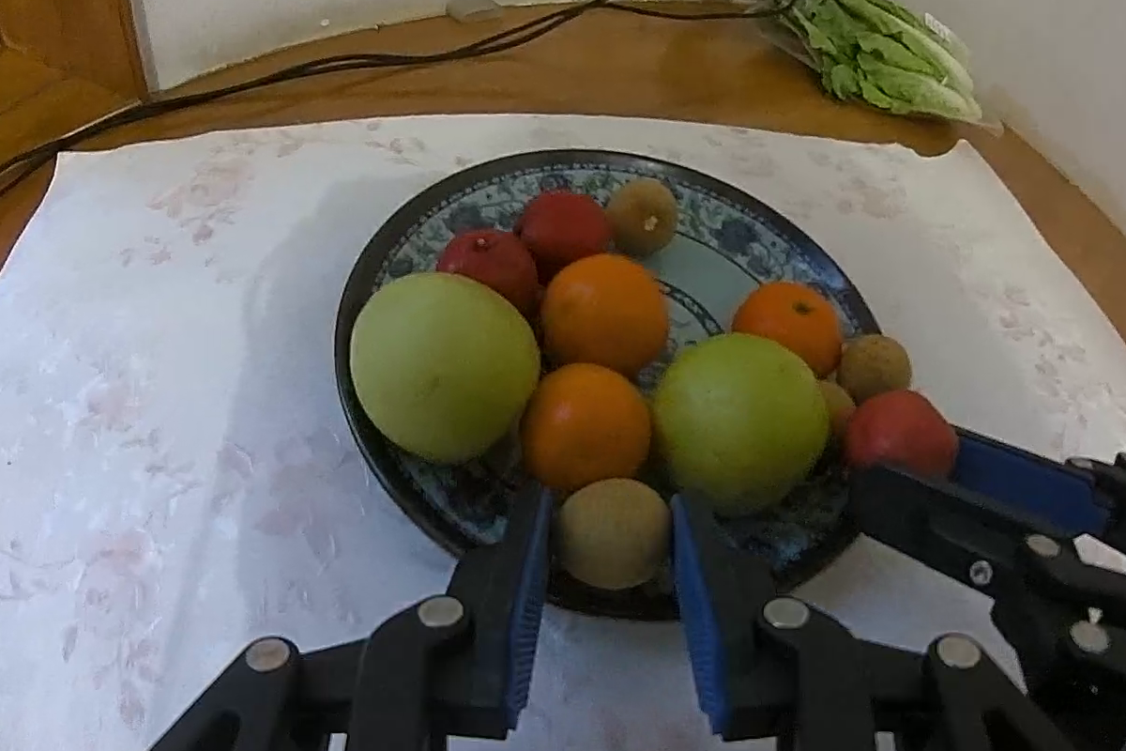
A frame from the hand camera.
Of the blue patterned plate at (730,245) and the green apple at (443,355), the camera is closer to the green apple.
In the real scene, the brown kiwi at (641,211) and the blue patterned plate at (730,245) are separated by 2 in, point to point.
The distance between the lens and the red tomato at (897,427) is 5 in.
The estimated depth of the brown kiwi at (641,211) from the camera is 8 in.
